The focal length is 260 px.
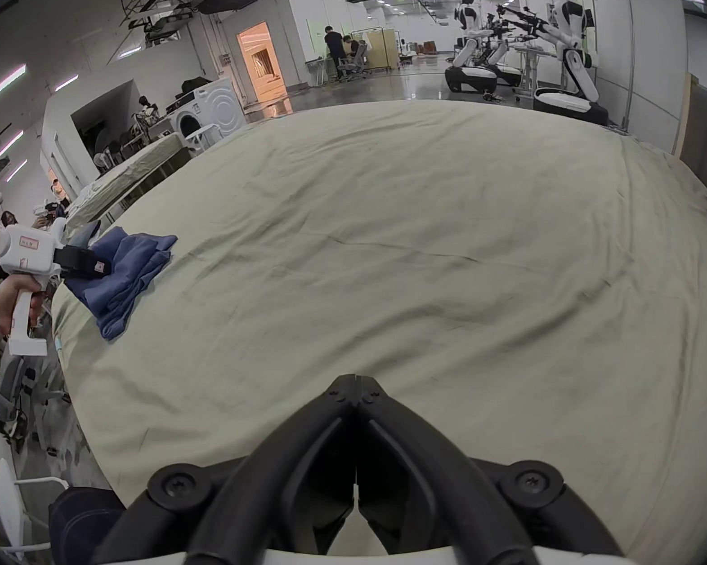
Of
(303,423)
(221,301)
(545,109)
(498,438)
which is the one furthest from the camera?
(545,109)

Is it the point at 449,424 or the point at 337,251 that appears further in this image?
the point at 337,251

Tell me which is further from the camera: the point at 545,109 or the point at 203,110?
the point at 203,110

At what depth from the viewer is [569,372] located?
0.143m

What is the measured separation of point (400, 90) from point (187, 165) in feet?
13.007

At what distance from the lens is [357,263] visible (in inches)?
10.22

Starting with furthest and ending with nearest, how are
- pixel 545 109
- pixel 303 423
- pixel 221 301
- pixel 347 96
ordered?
pixel 347 96 > pixel 545 109 > pixel 221 301 > pixel 303 423

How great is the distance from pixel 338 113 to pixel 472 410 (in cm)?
92.2

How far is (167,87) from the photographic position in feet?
13.625

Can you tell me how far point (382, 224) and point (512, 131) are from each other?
0.469 meters

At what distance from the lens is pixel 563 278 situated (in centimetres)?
19.5

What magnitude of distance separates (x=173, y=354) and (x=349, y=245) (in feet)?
0.756

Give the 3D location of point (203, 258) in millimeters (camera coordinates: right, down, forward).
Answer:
(-211, -32, 322)

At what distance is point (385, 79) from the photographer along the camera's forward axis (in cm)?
442.7

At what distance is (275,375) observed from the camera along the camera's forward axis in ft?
0.643

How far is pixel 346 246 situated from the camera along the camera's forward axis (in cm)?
28.1

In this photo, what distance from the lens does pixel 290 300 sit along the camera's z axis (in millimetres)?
245

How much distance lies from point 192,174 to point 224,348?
2.361 feet

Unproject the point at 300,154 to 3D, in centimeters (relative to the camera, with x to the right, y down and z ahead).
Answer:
(-11.8, -28.1, 51.3)

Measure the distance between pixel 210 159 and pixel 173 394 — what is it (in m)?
0.818

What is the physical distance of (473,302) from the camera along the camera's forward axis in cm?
20.5

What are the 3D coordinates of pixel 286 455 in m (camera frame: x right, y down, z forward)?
(-0.020, 0.053, 0.066)

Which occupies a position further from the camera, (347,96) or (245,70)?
(245,70)
